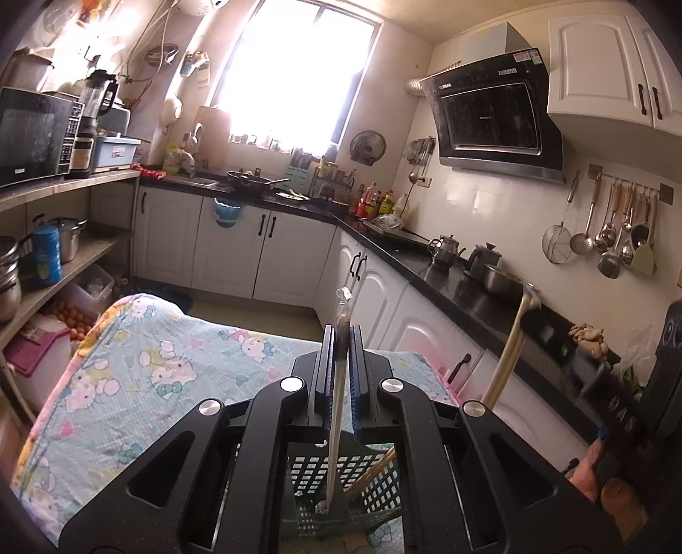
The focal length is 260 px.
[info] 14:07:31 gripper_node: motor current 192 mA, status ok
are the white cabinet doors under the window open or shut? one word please shut
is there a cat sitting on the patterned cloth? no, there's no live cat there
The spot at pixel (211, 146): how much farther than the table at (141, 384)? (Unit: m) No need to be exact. 1.3
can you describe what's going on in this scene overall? it's a kitchen with white cabinets, a dark countertop and a bright window at the back. a black gripper reaches in over a surface covered with a light blue cartoon-print cloth, holding a long thin utensil above a green basket. there's a shelf with a microwave and pots on the left, and a black range hood and hanging utensils on the right.
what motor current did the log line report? 192 mA
